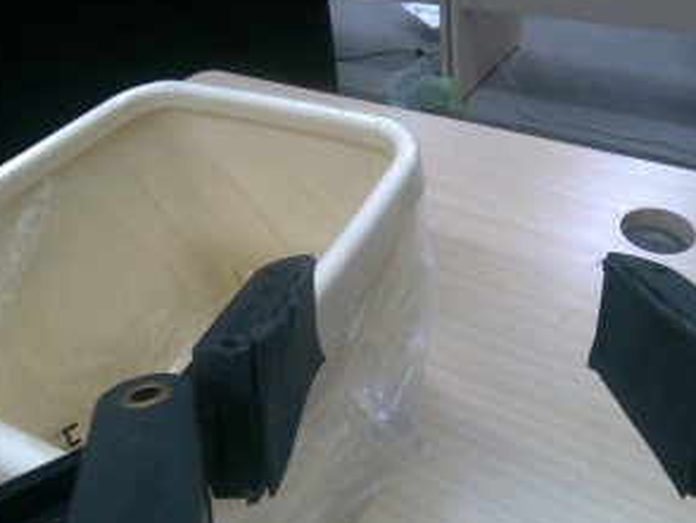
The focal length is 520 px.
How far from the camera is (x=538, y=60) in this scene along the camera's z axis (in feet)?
6.190

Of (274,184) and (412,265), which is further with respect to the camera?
(274,184)

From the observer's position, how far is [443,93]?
5.428 feet

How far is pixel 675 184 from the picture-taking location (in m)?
0.372

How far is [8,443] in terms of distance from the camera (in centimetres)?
12.9

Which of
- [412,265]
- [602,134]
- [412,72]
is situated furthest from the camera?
[412,72]

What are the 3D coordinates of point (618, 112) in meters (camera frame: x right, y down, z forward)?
(0.872, -0.479, 1.559)

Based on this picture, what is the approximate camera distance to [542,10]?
4.638 ft

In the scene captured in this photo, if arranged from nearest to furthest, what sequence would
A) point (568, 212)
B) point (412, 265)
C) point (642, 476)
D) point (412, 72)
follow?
1. point (412, 265)
2. point (642, 476)
3. point (568, 212)
4. point (412, 72)

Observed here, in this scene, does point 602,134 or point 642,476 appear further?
point 602,134

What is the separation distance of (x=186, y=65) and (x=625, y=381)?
1230 mm

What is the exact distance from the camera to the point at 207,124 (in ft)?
0.843

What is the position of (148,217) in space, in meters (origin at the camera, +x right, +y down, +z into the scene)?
(-0.102, -0.023, 0.280)

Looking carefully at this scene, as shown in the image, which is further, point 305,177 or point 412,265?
point 305,177

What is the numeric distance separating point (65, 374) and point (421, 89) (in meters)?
1.587

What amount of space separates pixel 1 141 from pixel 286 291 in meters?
1.070

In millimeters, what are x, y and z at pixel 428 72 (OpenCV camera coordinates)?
(287, -665, 1782)

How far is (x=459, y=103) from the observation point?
169.3 centimetres

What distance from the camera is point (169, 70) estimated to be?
1.140 metres

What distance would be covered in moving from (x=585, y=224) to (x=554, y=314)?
0.090m

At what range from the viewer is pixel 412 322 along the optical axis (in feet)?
0.642

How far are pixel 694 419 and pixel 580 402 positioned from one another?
0.707 feet

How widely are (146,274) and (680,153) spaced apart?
154.9cm
